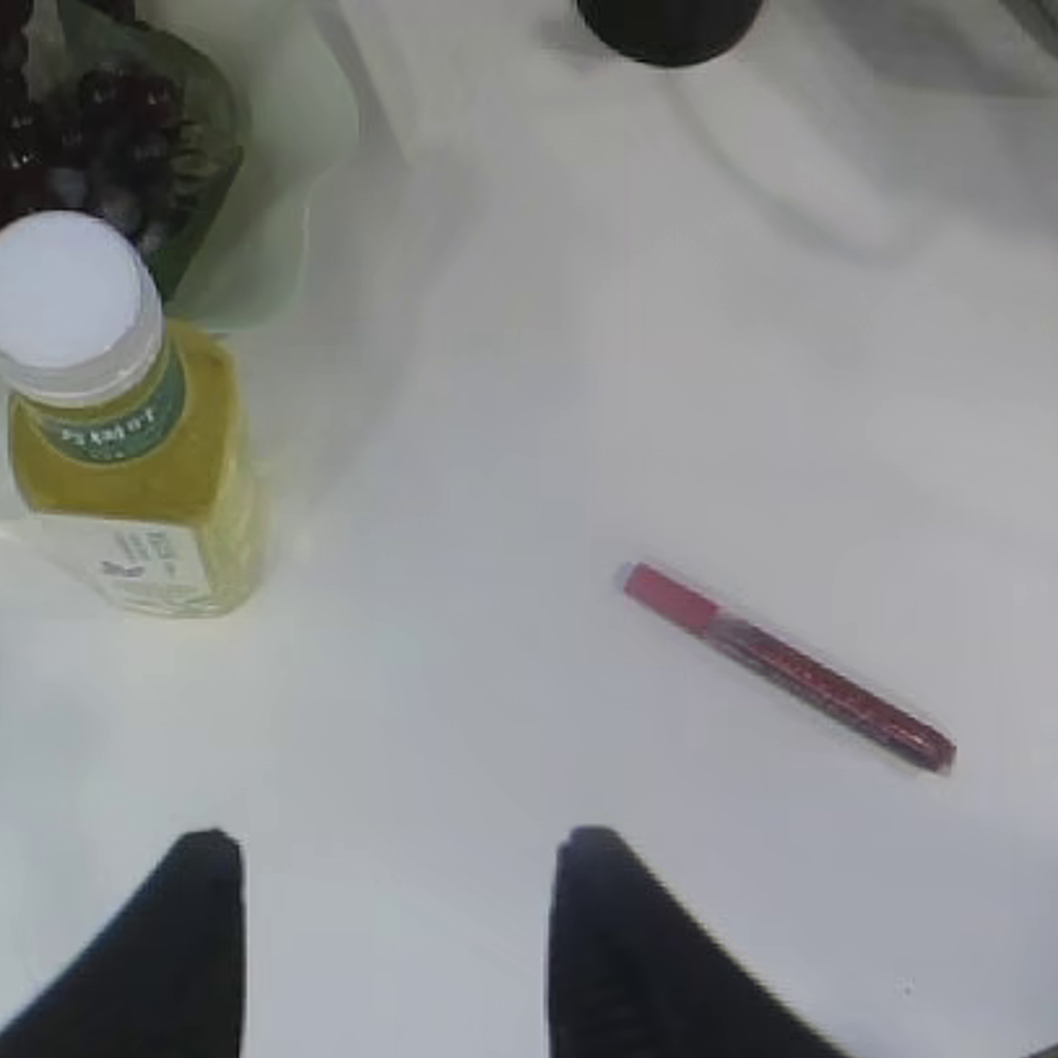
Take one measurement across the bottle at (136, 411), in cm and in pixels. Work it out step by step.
Real size ≈ 6.4 cm
Edges: (11, 444), (238, 386)
Size in the image = √((238 − 11)² + (444 − 386)²) = 234 px
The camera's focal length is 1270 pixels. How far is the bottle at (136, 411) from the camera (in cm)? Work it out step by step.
Distance = focal length × real size / size in the image = 1270 × 6.4 / 234 = 34.7 cm
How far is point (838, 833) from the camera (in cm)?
46.0
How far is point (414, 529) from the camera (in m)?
0.48
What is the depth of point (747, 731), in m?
0.47
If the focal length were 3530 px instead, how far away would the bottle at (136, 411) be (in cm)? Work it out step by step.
Distance = focal length × real size / size in the image = 3530 × 6.4 / 234 = 96.5 cm
